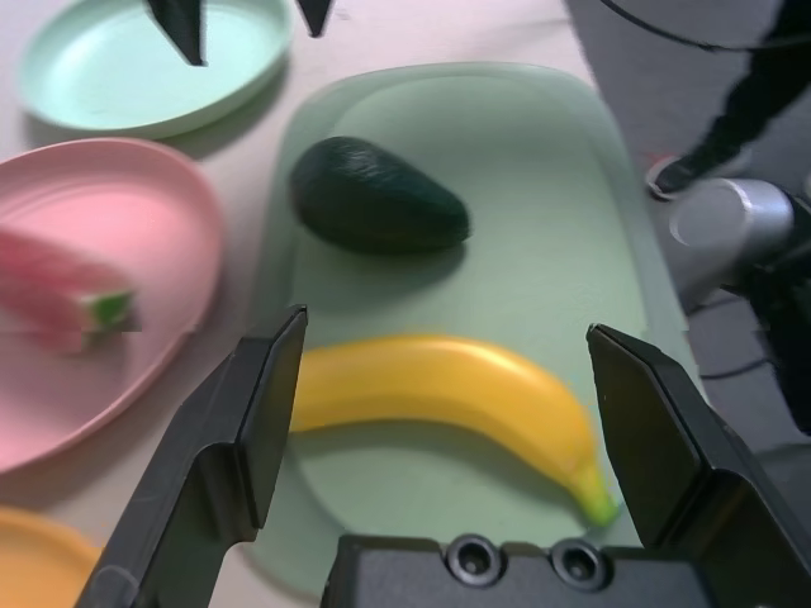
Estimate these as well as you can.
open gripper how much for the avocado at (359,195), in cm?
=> ~4.9cm.
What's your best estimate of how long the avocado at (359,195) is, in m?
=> ~0.085m.
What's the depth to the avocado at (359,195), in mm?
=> ~228mm.
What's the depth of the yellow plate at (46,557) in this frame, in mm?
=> ~187mm.
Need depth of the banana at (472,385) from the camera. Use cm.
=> ~18.9cm.
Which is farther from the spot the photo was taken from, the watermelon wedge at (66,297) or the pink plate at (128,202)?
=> The pink plate.
